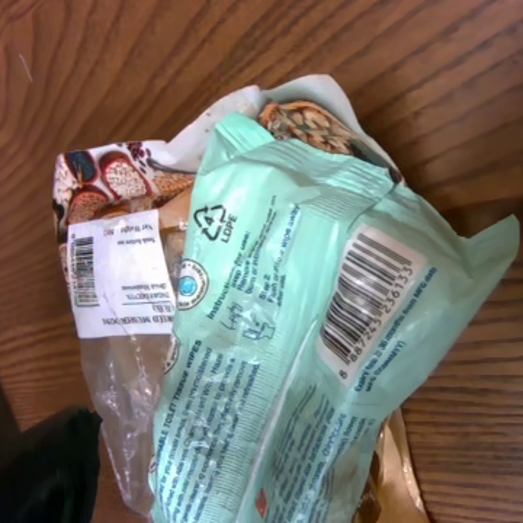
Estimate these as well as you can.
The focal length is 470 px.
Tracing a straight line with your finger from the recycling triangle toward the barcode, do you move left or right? right
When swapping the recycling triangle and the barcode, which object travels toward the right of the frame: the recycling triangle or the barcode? the recycling triangle
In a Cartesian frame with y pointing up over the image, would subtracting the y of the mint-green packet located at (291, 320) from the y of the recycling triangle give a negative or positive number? positive
